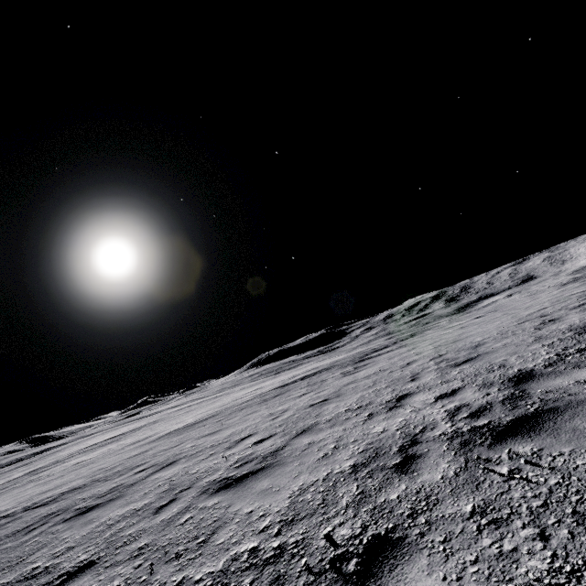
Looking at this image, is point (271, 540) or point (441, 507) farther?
point (271, 540)

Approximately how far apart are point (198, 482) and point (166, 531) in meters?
1.42

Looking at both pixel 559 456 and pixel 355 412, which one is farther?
pixel 355 412

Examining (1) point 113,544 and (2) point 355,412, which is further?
(2) point 355,412

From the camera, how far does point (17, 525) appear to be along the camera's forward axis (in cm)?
727

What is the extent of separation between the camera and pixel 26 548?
5.41 metres

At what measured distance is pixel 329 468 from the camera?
408 cm

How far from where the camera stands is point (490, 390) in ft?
15.6

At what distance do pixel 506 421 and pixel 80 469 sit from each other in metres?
17.7

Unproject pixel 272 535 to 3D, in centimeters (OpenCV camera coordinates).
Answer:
(-22, 256, 310)

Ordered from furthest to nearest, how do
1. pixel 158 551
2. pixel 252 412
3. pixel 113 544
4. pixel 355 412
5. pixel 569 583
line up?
pixel 252 412 → pixel 355 412 → pixel 113 544 → pixel 158 551 → pixel 569 583

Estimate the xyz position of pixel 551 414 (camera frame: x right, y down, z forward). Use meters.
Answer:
(2.97, 1.39, 3.36)

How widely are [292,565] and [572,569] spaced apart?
2005mm

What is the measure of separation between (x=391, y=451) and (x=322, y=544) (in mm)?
1595

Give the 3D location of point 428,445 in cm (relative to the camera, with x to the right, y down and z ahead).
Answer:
(171, 192, 369)

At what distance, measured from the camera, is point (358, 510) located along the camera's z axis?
2967 mm

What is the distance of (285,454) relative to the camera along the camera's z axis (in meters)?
5.27

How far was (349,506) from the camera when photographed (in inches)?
121

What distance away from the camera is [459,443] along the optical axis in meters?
3.47

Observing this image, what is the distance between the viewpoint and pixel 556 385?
13.3 feet

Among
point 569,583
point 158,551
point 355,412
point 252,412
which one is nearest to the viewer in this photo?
point 569,583

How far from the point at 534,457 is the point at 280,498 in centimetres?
285

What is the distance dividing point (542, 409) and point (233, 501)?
4.23 meters
